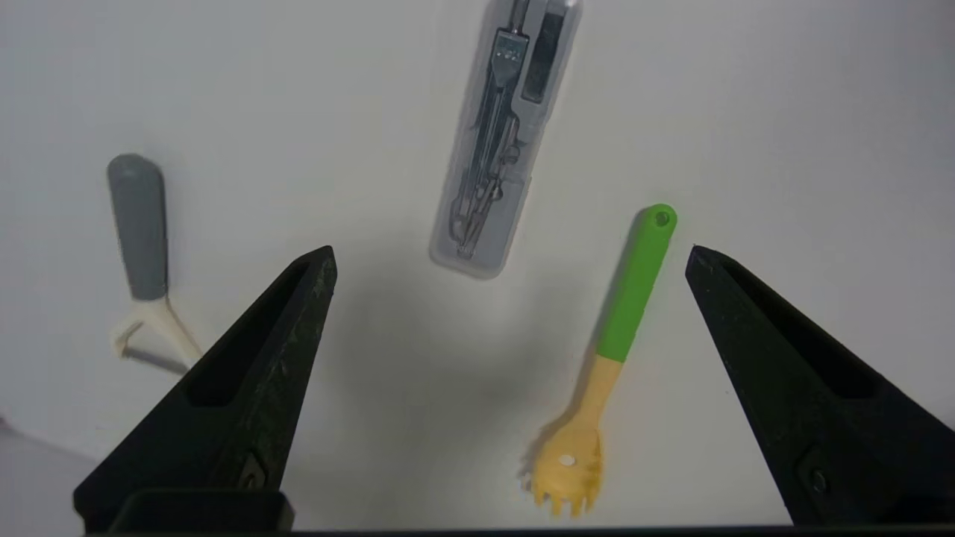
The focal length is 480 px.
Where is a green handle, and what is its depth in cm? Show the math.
Pixel: (658, 221)
Opposite edges: (607, 358), (664, 204)
Apparent size = sqrt((664 - 607)^2 + (358 - 204)^2) = 164 px
Actual size ≈ 7.8 cm
Distance from the camera = focal length * actual size / apparent size = 480 * 7.8 / 164 = 22.8 cm
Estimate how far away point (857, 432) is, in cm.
6.9
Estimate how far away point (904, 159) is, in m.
0.191
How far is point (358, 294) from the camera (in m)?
0.275
